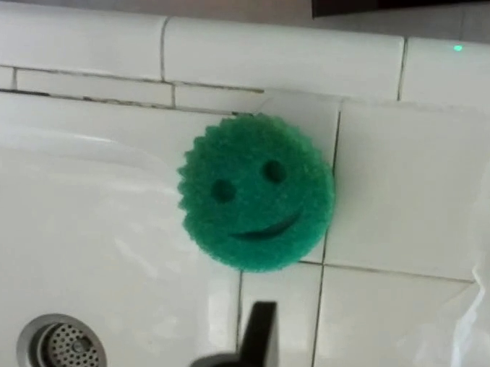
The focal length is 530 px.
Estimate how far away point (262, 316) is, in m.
0.145
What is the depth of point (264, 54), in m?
0.341
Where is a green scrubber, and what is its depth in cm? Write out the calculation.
Pixel: (257, 175)
Edge pixels: (201, 136), (309, 252)
Size in the image = sqrt((309 - 201)**2 + (252 - 136)**2) = 158 px
Real size ~ 9.5 cm
Distance = focal length * real size / size in the image = 530 * 9.5 / 158 = 31.9 cm
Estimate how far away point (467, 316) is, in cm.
35.7
